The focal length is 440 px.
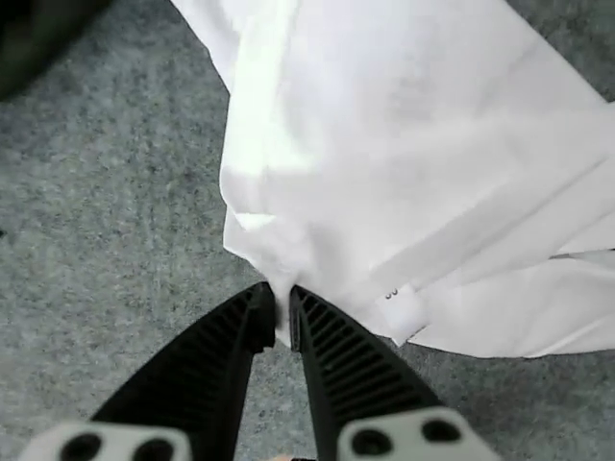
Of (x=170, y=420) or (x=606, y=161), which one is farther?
(x=606, y=161)

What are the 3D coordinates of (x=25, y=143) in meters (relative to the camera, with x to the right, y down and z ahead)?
(-0.117, -0.035, 0.189)

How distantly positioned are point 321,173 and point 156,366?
3.93 inches

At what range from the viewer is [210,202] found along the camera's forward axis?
0.197m

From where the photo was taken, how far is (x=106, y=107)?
0.601 feet

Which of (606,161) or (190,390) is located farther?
(606,161)

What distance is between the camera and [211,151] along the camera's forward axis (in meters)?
0.189

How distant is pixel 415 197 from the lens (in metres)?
0.174

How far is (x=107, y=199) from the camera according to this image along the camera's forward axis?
19.8 centimetres

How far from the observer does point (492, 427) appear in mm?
246

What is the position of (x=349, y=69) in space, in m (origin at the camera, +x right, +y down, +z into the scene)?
(0.019, -0.056, 0.158)

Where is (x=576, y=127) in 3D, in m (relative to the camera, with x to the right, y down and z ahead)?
(0.105, -0.037, 0.165)

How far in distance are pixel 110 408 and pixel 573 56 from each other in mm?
199

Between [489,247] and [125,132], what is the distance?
16.1cm

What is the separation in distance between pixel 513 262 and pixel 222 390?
0.146 meters

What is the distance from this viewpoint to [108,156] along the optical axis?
7.50 inches

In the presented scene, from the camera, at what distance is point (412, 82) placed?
160mm

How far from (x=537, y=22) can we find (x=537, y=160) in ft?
0.177

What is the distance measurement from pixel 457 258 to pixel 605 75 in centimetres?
9.4

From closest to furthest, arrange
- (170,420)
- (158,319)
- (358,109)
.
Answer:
(170,420) → (358,109) → (158,319)

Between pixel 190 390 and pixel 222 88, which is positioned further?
pixel 222 88

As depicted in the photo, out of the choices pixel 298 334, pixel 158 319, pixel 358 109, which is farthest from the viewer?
pixel 158 319

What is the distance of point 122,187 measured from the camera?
19.6 centimetres
